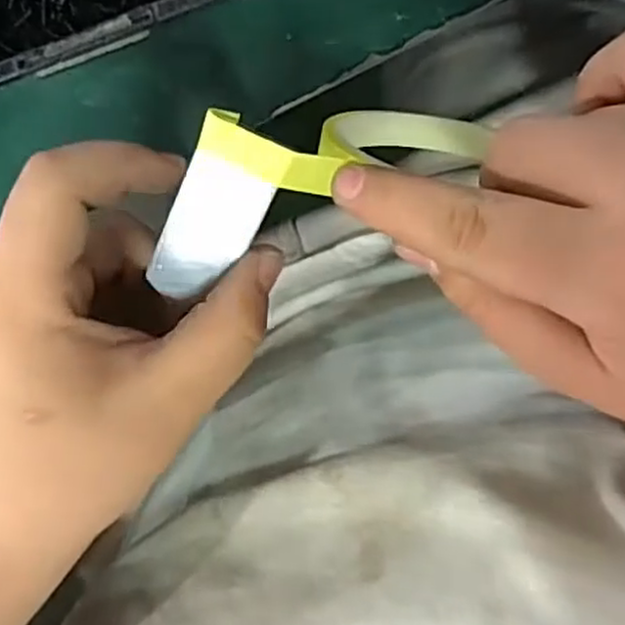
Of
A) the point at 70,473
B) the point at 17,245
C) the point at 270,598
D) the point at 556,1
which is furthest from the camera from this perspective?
the point at 556,1

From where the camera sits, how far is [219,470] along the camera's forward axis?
0.970 ft

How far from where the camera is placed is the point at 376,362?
300 millimetres

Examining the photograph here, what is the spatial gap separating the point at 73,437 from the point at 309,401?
0.116m

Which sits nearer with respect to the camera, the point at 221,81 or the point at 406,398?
the point at 221,81

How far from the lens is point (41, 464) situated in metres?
0.198

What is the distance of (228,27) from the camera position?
0.819ft

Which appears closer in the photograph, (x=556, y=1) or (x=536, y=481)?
(x=536, y=481)

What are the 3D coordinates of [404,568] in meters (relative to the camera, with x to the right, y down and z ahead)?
(0.025, 0.074, 0.237)

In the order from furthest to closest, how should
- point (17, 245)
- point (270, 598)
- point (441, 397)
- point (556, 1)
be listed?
point (556, 1) > point (441, 397) > point (270, 598) > point (17, 245)

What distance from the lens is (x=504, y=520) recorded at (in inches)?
9.23

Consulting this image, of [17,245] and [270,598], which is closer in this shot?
[17,245]

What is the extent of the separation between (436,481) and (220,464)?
0.296 feet

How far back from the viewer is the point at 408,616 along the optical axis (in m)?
0.227

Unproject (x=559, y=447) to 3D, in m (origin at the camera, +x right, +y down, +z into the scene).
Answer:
(0.076, 0.040, 0.252)

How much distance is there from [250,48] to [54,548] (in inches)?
6.81

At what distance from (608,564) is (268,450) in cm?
11.8

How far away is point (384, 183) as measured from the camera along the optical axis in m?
0.195

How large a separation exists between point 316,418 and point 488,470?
2.69 inches

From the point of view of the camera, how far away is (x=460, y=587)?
8.90 inches

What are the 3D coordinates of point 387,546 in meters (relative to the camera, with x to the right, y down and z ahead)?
(0.021, 0.070, 0.244)

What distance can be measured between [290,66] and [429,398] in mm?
130

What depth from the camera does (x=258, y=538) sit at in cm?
26.4
